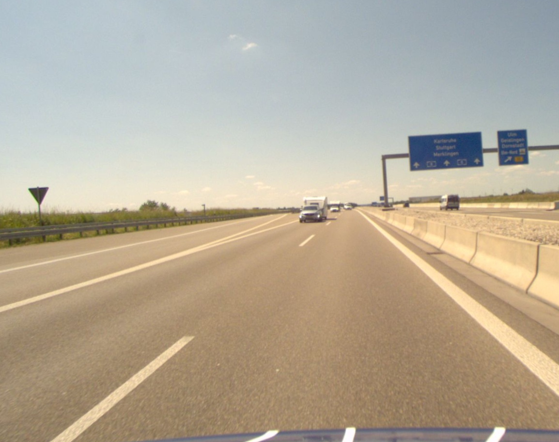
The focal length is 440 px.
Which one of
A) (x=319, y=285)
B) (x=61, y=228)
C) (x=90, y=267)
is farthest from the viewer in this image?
(x=61, y=228)

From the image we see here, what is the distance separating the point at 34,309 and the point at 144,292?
6.07 feet

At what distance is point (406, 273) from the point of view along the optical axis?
990cm

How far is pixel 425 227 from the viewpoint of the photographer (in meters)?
17.1

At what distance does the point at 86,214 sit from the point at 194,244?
1931cm

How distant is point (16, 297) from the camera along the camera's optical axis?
998 cm

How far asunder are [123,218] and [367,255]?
106ft

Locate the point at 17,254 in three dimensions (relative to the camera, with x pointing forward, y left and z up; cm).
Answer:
(2049, 1053, -134)

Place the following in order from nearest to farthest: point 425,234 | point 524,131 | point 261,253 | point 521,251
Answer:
1. point 521,251
2. point 261,253
3. point 425,234
4. point 524,131

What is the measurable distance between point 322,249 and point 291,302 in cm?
848

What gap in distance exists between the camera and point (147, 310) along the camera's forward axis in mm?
7878

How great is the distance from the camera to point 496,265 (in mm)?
8300

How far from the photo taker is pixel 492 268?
8496mm

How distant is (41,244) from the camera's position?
25583mm

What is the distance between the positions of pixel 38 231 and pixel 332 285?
25345 millimetres

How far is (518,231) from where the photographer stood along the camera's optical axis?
1151cm

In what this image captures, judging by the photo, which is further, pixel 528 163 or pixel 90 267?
pixel 528 163

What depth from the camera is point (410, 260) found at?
12045 mm

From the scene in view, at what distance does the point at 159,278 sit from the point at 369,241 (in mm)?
9962

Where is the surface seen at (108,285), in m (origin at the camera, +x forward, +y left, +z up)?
(11.01, 3.77, -1.45)

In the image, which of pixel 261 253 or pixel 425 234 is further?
pixel 425 234

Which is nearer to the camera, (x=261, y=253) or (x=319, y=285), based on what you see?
(x=319, y=285)

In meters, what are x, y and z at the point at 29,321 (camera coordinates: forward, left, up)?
(7.70, 3.76, -1.54)
